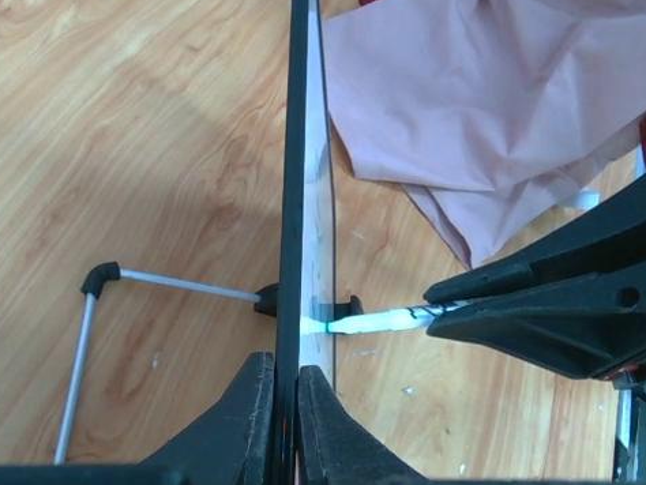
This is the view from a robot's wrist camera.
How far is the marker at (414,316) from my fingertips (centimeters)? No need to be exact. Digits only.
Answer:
13
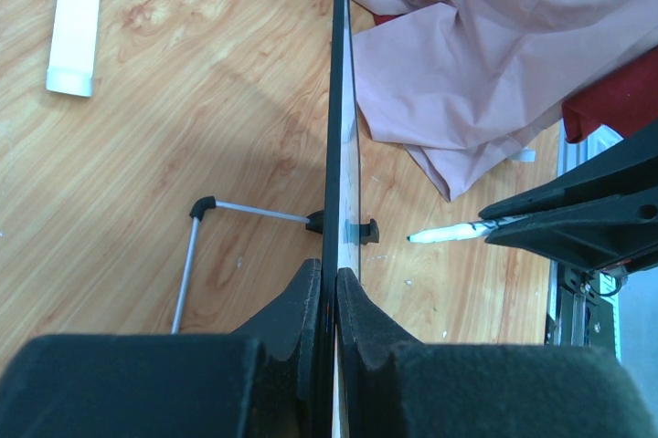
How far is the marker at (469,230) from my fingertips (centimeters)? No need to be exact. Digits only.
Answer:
12
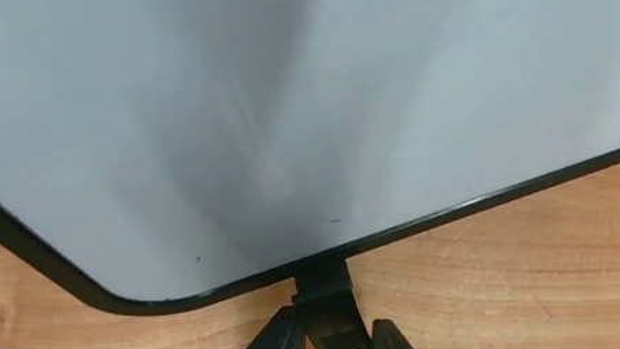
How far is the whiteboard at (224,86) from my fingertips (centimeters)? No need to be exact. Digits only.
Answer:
8
